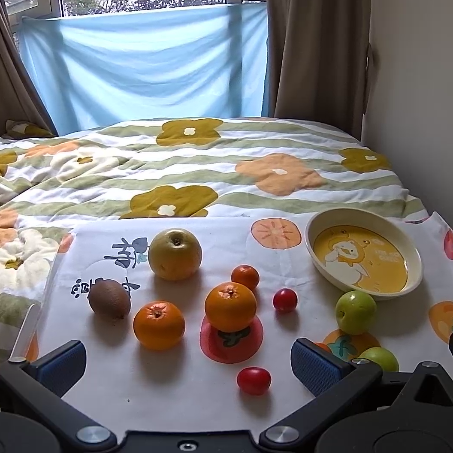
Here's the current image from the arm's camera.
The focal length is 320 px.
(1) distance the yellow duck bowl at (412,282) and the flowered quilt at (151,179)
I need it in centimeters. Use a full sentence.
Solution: In the real scene, the yellow duck bowl at (412,282) and the flowered quilt at (151,179) are separated by 85.2 cm, point to point.
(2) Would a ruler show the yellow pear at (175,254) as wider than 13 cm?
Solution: no
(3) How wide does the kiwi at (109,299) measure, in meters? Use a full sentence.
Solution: To grasp the kiwi at (109,299), the gripper must open about 0.055 m.
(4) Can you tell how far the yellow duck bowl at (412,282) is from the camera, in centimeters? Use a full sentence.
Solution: The range from the camera to the yellow duck bowl at (412,282) is 38.2 cm.
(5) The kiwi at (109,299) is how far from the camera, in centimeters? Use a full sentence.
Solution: The camera sees the kiwi at (109,299) at a depth of 38.6 cm.
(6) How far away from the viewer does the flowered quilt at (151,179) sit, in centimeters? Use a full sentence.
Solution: Relative to the camera, the flowered quilt at (151,179) sits at a depth of 103.1 cm.
